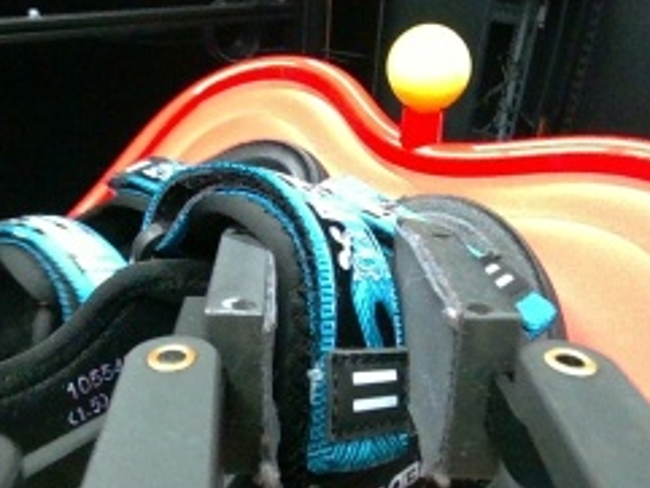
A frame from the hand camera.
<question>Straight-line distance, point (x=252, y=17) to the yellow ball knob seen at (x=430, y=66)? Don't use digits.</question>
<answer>one hundred twenty centimetres</answer>
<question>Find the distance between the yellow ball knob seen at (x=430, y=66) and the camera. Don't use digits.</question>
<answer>twenty-three centimetres</answer>
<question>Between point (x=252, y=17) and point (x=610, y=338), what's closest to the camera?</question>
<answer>point (x=610, y=338)</answer>
